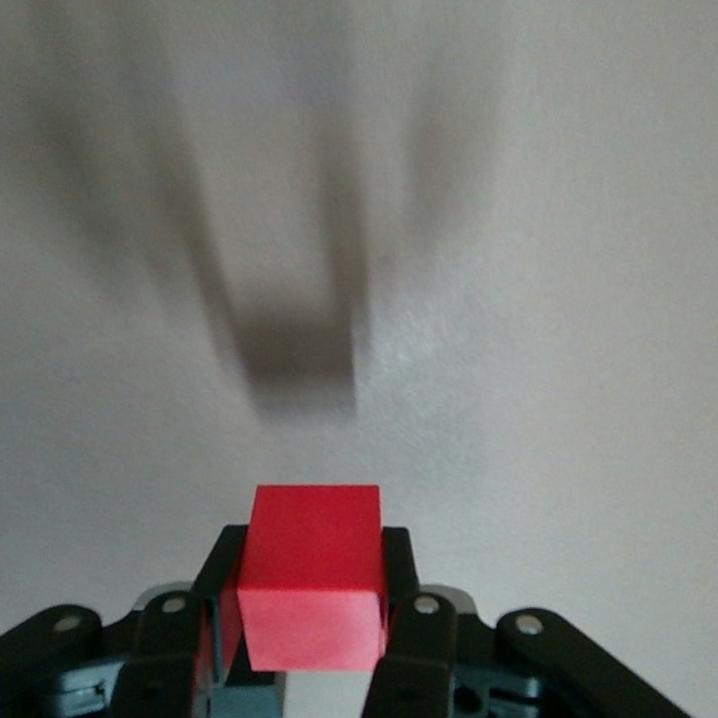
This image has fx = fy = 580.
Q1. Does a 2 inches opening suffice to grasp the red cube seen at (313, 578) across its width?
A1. yes

